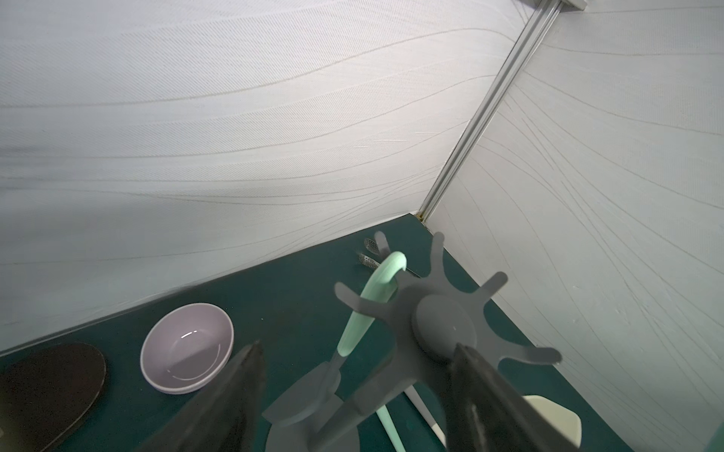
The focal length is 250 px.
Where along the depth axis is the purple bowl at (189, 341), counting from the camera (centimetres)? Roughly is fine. approx. 40 centimetres
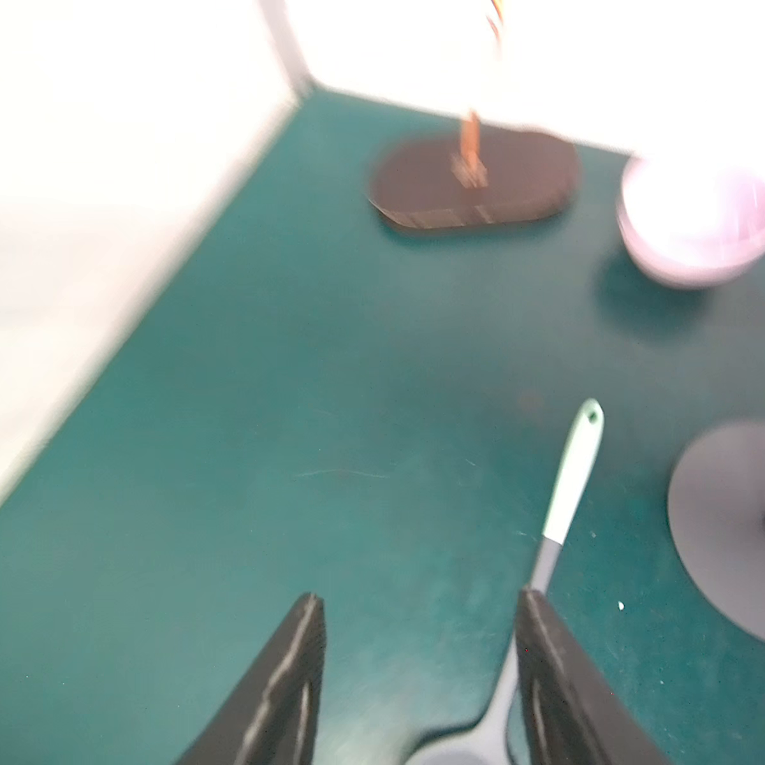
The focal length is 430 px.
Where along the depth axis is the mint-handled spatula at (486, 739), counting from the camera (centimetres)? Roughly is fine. approx. 27 centimetres
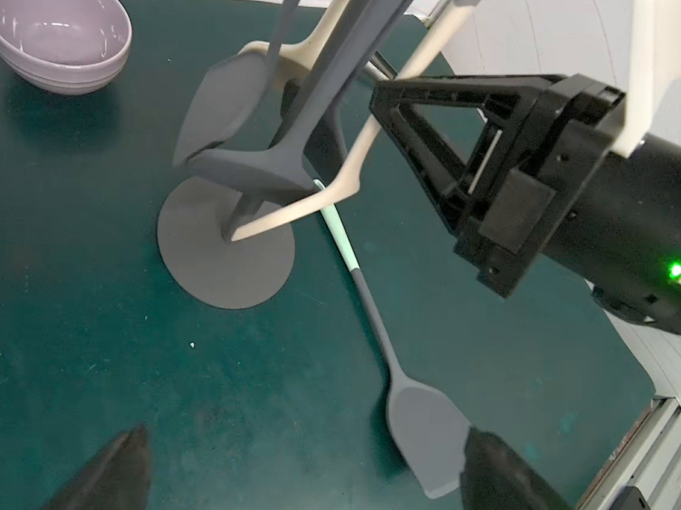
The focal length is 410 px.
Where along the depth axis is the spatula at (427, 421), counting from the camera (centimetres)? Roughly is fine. approx. 39 centimetres
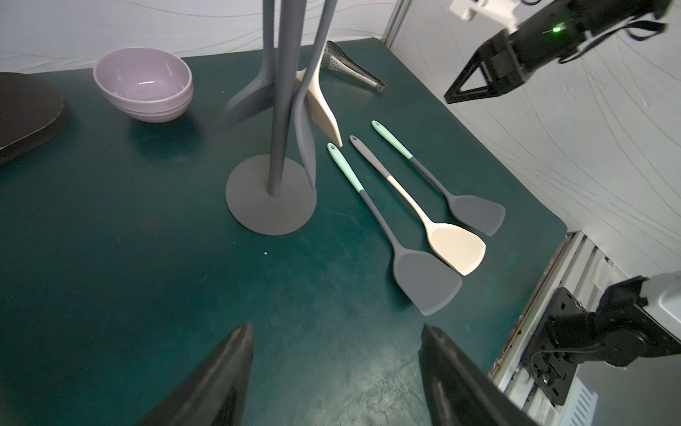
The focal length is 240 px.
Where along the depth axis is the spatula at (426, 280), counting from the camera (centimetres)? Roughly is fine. approx. 36 centimetres
